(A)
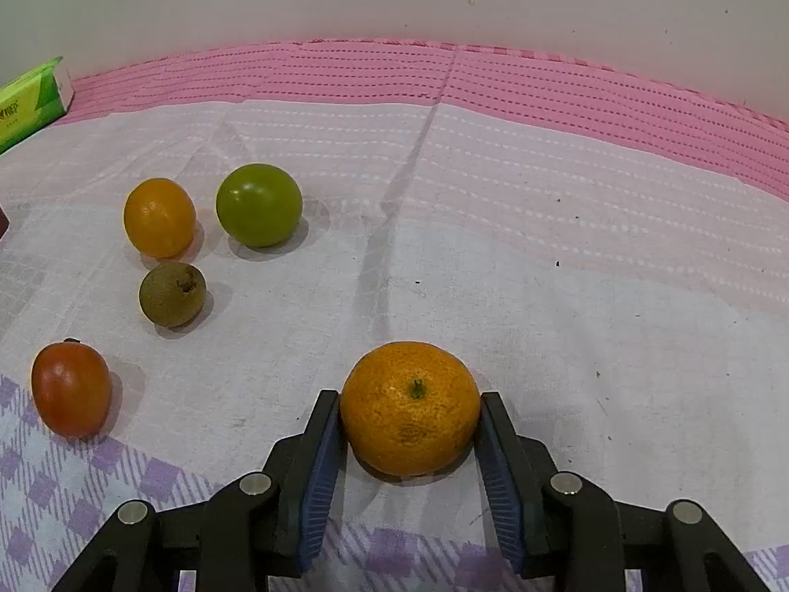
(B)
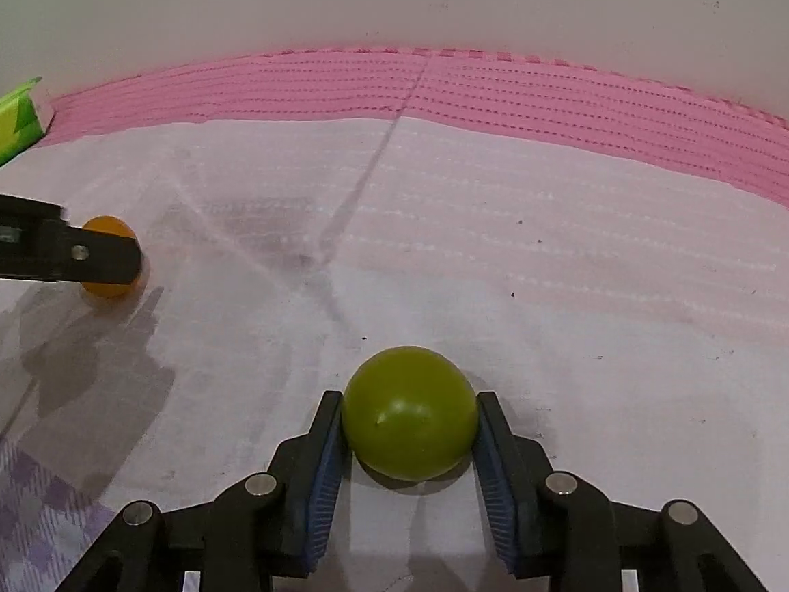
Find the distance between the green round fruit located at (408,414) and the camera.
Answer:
10.0 cm
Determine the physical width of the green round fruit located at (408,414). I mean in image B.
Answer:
3.6 cm
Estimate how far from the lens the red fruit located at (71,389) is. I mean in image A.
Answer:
10.2 cm
